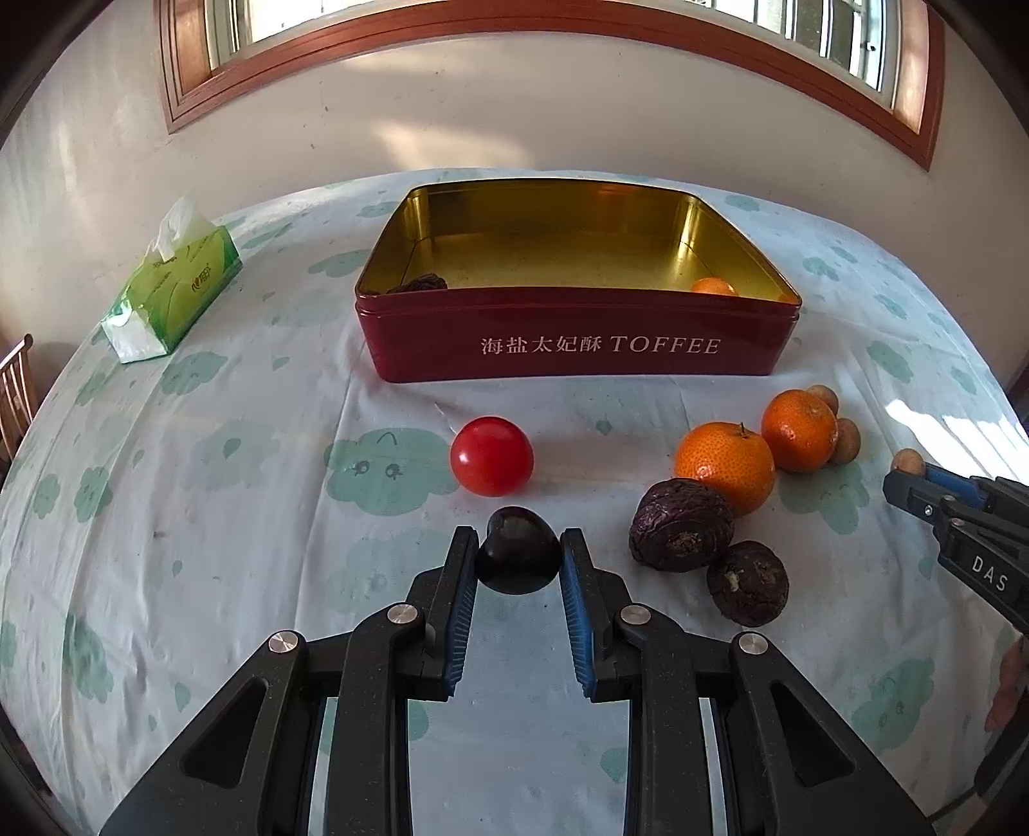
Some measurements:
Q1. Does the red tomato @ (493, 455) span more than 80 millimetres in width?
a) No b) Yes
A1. a

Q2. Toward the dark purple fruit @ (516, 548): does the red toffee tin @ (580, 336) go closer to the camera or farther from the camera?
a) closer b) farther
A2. a

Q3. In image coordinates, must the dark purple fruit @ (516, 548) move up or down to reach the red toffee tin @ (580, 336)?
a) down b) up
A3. b

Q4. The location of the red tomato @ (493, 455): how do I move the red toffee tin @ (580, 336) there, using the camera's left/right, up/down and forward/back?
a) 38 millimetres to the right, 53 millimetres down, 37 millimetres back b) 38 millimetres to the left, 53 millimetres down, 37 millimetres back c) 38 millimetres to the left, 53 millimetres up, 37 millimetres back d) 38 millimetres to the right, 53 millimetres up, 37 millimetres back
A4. b

